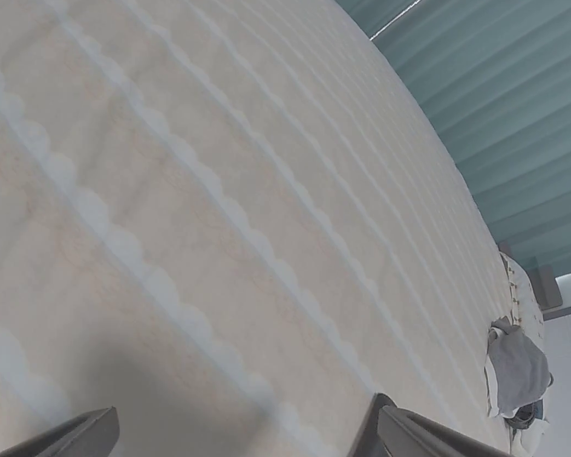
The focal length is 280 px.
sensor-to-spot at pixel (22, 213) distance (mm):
101
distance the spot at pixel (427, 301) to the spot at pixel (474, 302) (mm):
306
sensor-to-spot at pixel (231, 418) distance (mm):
129
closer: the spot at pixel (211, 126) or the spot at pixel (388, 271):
spot at pixel (211, 126)
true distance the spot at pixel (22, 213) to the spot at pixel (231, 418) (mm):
152
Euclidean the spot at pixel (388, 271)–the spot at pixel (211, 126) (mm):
231
